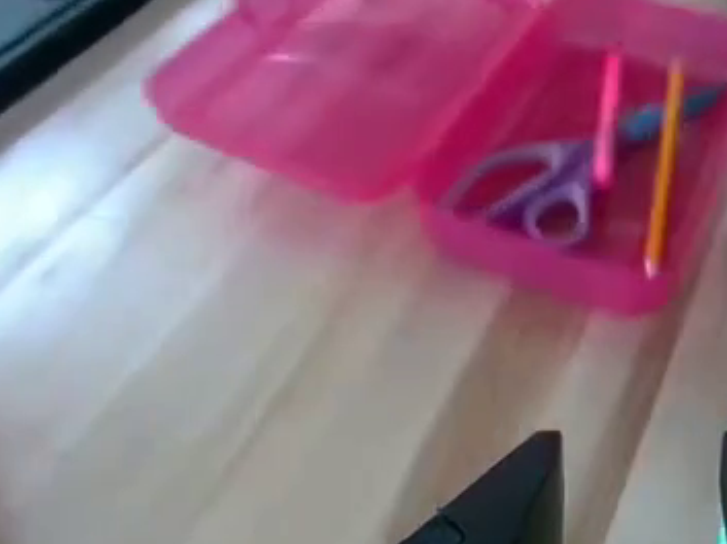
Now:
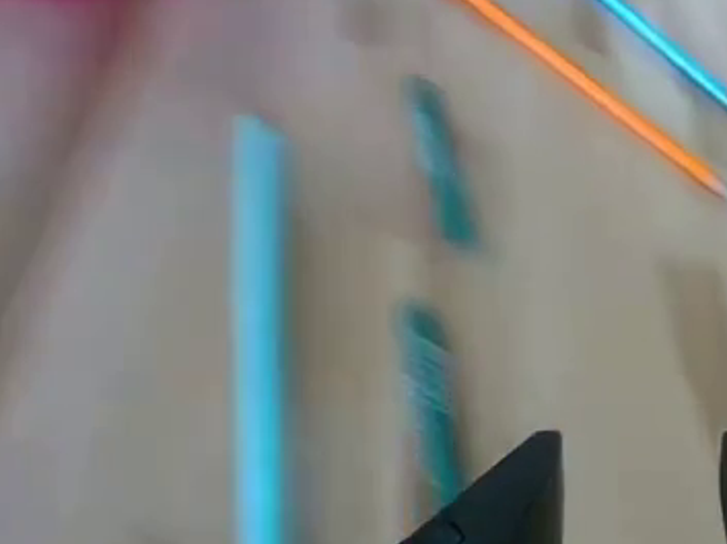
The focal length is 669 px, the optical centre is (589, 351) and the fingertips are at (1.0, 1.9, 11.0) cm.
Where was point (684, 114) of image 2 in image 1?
out of view
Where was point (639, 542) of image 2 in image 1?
out of view
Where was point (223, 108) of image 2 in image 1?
[720, 401]
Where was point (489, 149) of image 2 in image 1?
out of view
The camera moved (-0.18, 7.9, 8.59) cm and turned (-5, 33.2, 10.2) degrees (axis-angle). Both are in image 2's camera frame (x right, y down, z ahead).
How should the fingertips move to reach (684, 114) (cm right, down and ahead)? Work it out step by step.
In image 1: out of view, so can't triangulate
Depth ≈ 33.7 cm
Right of the camera = (x - centre x) × depth / focal length = (684 - 589) × 33.7 / 669 = 4.8 cm
Down from the camera = (y - centre y) × depth / focal length = (114 - 351) × 33.7 / 669 = -11.9 cm
From the fingertips = (right, down, depth) - fingertips = (4.8, -11.9, 33.7) - (1.0, 1.9, 11.0) = (3.8, -13.8, 22.7) cm
Between the fingers? no
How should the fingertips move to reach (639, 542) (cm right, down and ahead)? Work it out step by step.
In image 1: out of view, so can't triangulate
Depth ≈ 19.4 cm
Right of the camera = (x - centre x) × depth / focal length = (639 - 589) × 19.4 / 669 = 1.4 cm
Down from the camera = (y - centre y) × depth / focal length = (542 - 351) × 19.4 / 669 = 5.5 cm
From the fingertips = (right, down, depth) - fingertips = (1.4, 5.5, 19.4) - (1.0, 1.9, 11.0) = (0.4, 3.6, 8.4) cm
Between the fingers? no
